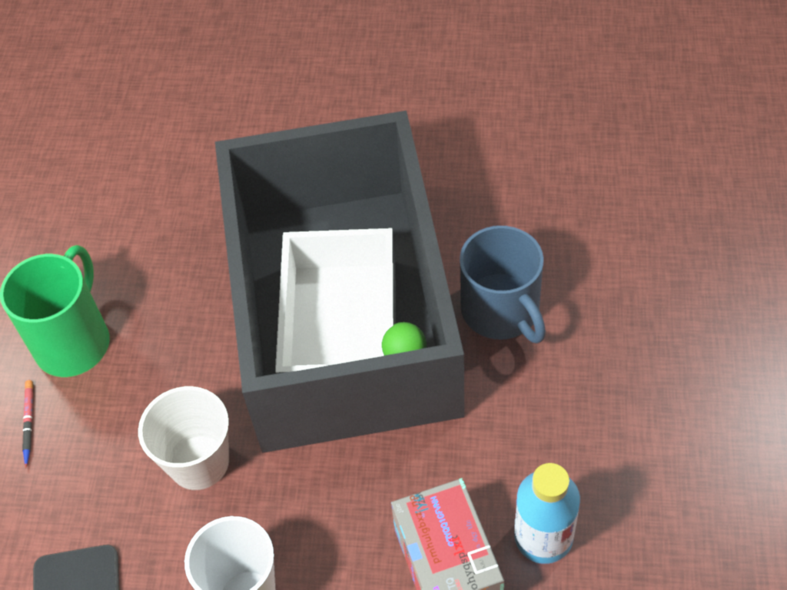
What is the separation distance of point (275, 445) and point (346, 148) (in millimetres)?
320

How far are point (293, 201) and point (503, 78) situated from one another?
1.002 feet

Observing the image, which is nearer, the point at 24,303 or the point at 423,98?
the point at 24,303

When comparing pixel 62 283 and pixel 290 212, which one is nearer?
pixel 62 283

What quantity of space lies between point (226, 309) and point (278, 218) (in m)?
0.125

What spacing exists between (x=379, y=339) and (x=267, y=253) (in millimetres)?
168

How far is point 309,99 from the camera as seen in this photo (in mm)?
1419

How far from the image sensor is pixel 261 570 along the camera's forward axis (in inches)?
42.50

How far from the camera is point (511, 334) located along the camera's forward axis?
3.981 feet

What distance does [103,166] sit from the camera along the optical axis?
1378 millimetres

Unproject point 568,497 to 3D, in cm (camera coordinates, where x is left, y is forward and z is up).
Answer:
(-14.7, 101.1, -17.1)

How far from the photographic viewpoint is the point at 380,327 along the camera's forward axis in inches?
48.35

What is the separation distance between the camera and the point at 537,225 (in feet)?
4.254

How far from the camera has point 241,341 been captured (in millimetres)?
1093

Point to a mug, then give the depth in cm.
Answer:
[46, 296], 122.9 cm

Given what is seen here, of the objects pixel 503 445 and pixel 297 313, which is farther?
pixel 297 313

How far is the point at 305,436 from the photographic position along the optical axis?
115.0cm

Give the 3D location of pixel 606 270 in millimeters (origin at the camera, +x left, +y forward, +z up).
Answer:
(-224, 1259, 25)

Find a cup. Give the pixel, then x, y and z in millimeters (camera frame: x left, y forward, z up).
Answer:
(187, 436), at (200, 1167, -138)
